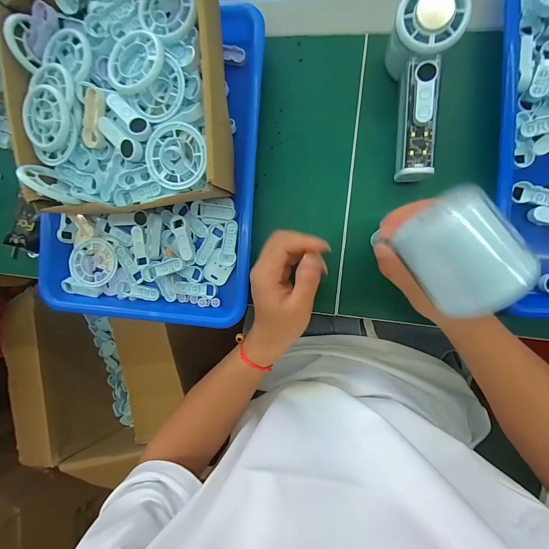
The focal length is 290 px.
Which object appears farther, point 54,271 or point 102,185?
point 54,271

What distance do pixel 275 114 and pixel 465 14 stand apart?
177 millimetres

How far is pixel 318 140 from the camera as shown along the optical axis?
31.2 cm

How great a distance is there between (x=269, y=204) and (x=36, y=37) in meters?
0.268

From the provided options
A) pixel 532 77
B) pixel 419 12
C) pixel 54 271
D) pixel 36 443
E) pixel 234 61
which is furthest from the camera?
pixel 36 443

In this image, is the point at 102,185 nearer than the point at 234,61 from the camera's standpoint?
Yes

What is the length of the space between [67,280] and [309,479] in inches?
13.31

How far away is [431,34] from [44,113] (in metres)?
0.357

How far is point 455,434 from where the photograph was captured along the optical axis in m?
0.325

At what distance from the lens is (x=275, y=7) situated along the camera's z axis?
0.341 meters

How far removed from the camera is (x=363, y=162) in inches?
11.88

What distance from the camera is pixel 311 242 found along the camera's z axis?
0.253 metres

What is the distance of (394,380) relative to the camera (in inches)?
13.33

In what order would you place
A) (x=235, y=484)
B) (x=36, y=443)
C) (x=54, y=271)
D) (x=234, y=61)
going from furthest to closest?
(x=36, y=443), (x=54, y=271), (x=234, y=61), (x=235, y=484)

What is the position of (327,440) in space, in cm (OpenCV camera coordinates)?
(4.8, 14.8, 25.6)

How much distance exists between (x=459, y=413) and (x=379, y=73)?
384 millimetres

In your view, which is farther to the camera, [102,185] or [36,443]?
[36,443]

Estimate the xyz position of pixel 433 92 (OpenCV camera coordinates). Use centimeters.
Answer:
(13.8, -15.8, 24.7)

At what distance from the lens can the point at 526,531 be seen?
20.2cm

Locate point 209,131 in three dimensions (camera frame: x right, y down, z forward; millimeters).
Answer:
(-55, -120, 240)

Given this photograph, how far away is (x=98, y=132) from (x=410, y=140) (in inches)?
11.50

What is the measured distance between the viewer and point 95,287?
1.109 feet

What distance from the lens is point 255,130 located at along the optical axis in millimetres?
293
